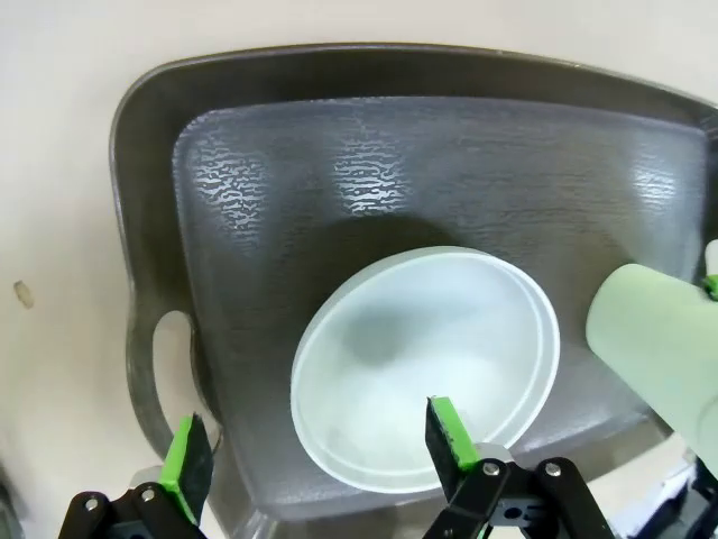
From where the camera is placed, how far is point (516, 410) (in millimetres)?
179

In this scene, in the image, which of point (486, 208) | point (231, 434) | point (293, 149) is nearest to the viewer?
point (293, 149)

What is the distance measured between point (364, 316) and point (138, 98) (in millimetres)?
132

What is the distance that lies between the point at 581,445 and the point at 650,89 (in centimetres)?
26.1

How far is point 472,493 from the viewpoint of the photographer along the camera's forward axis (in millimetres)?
87

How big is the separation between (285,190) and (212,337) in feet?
0.257

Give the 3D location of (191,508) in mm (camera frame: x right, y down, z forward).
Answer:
(-44, 64, 95)

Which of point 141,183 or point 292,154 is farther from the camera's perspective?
point 292,154

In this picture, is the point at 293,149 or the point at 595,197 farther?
the point at 595,197

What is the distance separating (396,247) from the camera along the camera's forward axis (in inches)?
7.35

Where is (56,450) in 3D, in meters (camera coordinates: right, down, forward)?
(-0.190, 0.112, 0.198)

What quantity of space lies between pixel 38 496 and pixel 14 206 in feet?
0.726

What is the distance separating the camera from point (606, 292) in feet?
0.689

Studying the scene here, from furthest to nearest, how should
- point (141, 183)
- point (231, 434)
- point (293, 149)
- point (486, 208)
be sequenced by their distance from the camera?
point (231, 434) > point (486, 208) > point (293, 149) > point (141, 183)

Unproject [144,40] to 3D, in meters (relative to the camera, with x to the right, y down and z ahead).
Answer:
(-0.089, -0.103, 0.140)

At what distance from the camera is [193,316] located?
0.592ft

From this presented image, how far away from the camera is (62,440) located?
19.7 cm

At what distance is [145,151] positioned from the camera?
0.143 m

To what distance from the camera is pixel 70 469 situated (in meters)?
0.205

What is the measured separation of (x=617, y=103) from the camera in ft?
0.578

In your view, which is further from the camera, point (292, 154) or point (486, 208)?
point (486, 208)

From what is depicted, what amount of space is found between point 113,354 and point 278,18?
0.591 feet

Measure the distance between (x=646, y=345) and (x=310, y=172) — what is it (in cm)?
18.9
